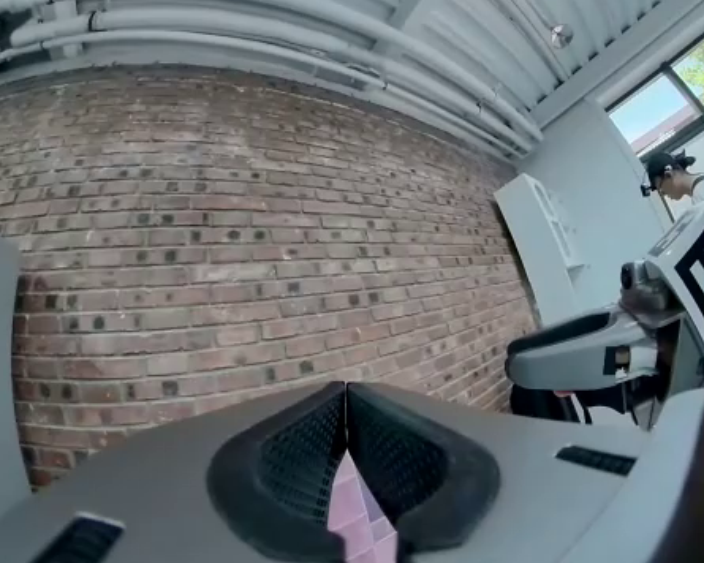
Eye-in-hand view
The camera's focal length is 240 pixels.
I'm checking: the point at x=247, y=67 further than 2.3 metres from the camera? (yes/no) No.
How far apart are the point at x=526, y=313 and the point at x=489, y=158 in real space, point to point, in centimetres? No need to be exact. 148 centimetres.
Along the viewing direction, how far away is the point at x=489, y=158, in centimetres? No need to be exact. 189 centimetres.
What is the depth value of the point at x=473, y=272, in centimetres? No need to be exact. 117 centimetres.
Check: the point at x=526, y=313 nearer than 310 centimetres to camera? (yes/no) Yes.
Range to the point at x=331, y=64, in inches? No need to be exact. 38 inches.
